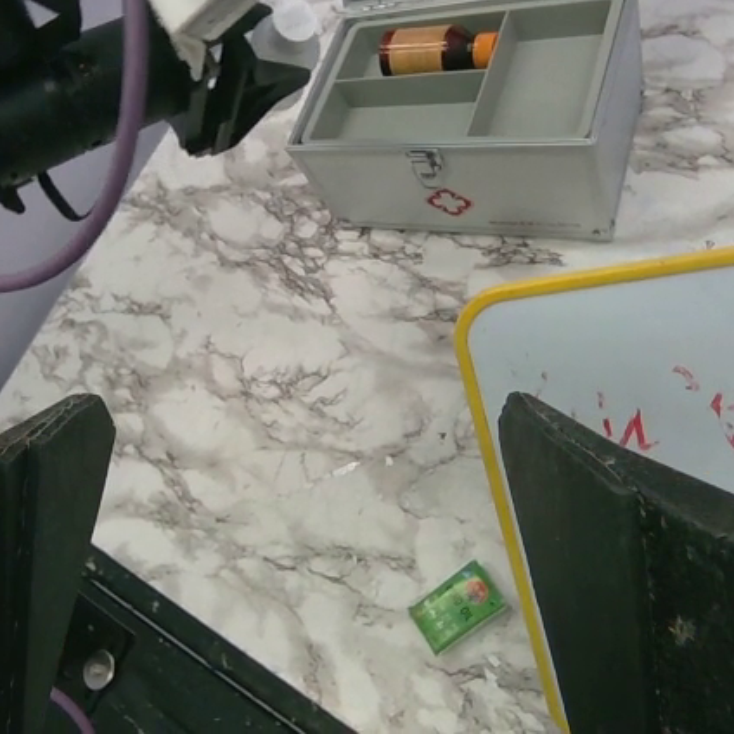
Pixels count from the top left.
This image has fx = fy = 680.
1. How far to go forward till I'm level with the white bottle?
31.7 cm
2. How far are you from the small green carton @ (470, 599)? Measure from the fingertips.
34.8 cm
3. Is the white bottle left or right of the robot hand?
left
4. how far is the latch @ (428, 163) away from the gripper tips
39.6 cm
